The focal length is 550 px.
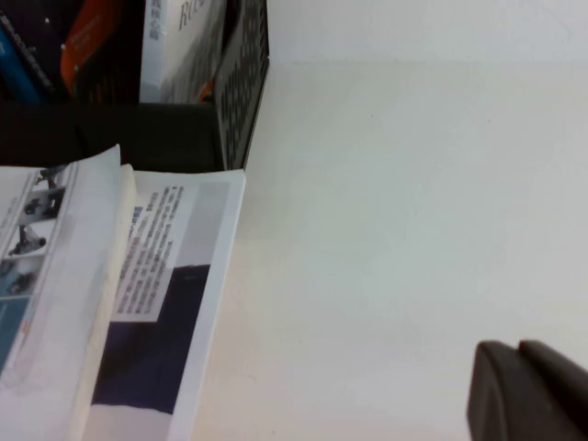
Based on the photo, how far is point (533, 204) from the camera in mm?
382

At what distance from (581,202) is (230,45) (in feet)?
0.848

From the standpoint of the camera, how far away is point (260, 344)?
0.298 meters

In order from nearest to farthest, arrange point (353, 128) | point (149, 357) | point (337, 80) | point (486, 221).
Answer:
point (149, 357) → point (486, 221) → point (353, 128) → point (337, 80)

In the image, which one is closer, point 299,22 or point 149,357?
point 149,357

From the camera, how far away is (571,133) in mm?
449

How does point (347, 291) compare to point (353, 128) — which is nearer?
point (347, 291)

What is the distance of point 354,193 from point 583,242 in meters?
0.151

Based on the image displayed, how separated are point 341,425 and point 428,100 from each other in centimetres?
33.6

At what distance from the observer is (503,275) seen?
33.2 cm

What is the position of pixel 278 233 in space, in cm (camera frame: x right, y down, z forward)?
(-0.7, -0.1, 36.8)

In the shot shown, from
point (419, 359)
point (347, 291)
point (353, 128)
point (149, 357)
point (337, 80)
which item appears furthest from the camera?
point (337, 80)

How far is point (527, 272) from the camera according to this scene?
33.3 cm

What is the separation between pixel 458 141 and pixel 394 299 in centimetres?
18.5

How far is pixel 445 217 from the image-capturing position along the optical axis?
0.375 meters

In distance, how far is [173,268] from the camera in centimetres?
28.1

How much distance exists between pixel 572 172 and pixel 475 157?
0.069 metres

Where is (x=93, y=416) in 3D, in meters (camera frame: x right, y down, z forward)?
(-0.077, 0.071, 0.219)

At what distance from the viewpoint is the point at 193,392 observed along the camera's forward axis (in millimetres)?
225

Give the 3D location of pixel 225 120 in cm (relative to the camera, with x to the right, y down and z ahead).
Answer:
(-4.0, -7.2, 34.3)

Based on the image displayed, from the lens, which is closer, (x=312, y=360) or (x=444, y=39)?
(x=312, y=360)

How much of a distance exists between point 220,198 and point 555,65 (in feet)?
1.304

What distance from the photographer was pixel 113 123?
0.325 m
